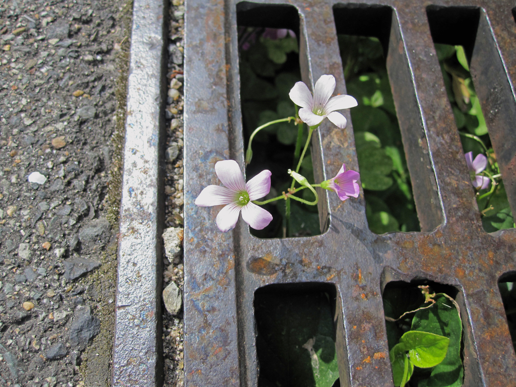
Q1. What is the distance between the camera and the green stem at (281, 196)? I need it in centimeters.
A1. Depth: 15.5 centimeters.

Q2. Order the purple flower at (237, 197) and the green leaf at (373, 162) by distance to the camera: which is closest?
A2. the purple flower

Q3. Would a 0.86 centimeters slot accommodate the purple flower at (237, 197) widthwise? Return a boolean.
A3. False

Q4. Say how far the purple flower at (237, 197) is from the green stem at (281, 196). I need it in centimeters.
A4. roughly 1.6 centimeters

